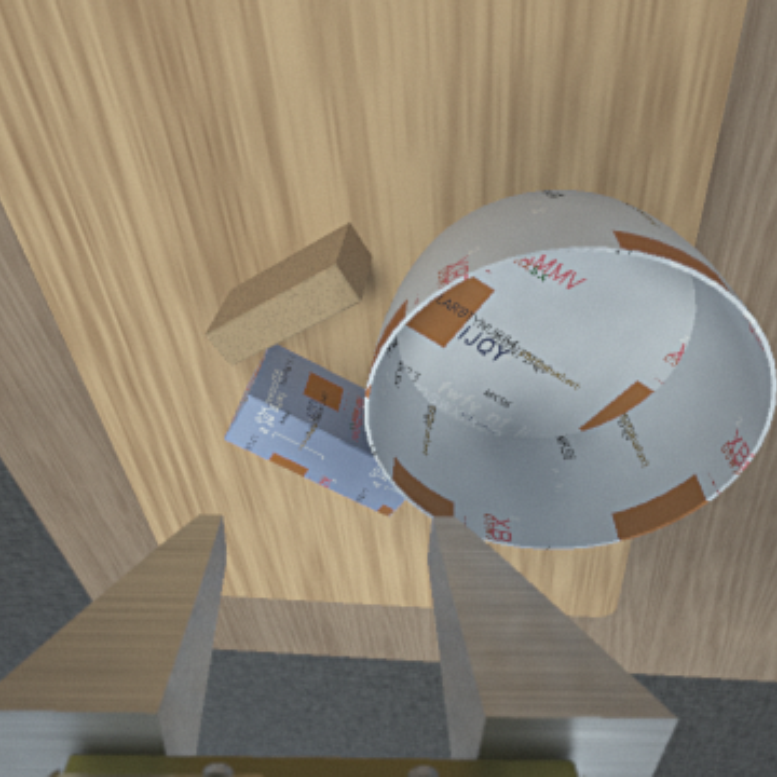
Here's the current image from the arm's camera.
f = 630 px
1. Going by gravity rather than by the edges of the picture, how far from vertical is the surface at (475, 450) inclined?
10 deg
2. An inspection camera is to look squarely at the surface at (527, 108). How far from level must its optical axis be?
90 deg
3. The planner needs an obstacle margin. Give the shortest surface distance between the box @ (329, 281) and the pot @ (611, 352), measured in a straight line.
0.4 inches
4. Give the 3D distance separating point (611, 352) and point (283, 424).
5.7 inches
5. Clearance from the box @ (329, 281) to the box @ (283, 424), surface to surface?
0.5 inches
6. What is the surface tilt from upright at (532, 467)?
8 deg
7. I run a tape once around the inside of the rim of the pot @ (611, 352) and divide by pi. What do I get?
5.2 inches
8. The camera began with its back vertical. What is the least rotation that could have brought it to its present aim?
52 deg
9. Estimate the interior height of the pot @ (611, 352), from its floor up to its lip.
2.4 inches
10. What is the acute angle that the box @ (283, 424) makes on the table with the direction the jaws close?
27 deg
